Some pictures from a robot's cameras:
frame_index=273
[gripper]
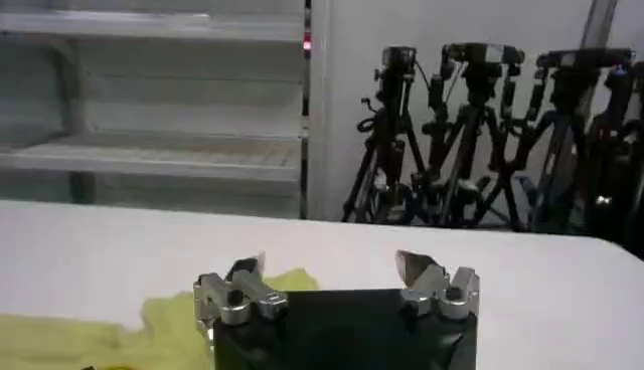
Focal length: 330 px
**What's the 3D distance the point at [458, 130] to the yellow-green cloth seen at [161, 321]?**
The distance is about 0.983 m.

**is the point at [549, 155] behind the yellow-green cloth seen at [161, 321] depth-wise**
yes

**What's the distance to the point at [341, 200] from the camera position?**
1.451 m from the camera.

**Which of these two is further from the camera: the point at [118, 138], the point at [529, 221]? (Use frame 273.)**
The point at [118, 138], it's more distant.

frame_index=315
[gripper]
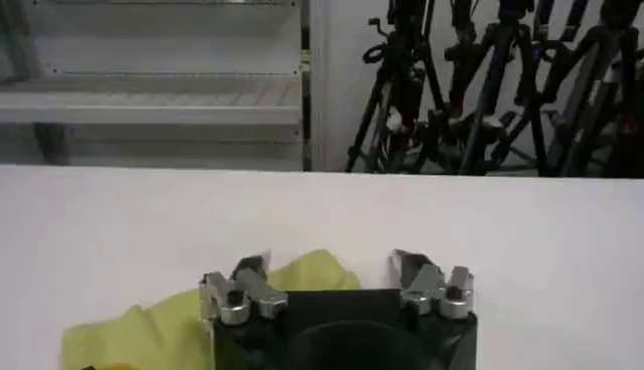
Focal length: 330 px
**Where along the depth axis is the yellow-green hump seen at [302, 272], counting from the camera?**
0.214 m from the camera.

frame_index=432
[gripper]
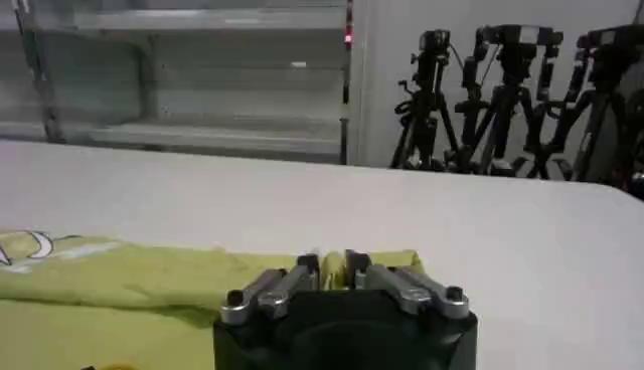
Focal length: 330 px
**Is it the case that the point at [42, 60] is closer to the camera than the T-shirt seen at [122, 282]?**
no

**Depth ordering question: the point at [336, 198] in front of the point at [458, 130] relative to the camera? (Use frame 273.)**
no

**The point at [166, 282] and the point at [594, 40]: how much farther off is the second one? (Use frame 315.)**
About 0.661 m.

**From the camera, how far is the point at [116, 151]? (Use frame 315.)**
Maybe 1.186 m.

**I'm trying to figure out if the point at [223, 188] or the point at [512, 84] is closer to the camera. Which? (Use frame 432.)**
Going with the point at [223, 188].

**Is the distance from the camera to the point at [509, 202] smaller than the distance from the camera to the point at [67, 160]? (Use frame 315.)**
yes

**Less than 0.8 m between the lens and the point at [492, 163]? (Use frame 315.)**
no

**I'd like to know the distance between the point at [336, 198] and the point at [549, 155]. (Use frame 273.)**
Estimated: 0.788 m.

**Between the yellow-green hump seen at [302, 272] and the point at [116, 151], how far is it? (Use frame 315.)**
Approximately 1.236 m.

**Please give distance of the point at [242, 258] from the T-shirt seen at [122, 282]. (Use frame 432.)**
Around 0.093 m, point to point.

